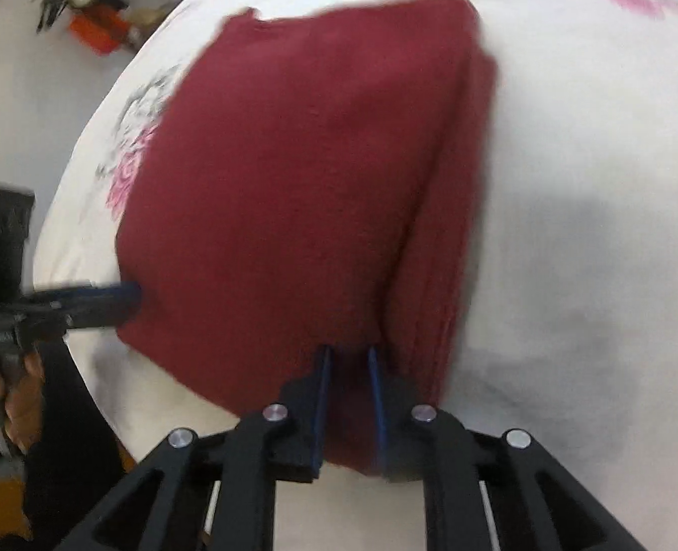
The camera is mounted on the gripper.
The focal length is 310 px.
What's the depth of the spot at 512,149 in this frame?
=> 13.9 cm
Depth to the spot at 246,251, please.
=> 14.7 cm
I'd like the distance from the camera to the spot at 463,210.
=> 13.1 cm
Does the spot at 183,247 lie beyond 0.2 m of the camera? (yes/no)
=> No
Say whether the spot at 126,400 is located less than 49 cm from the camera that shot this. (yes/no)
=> Yes
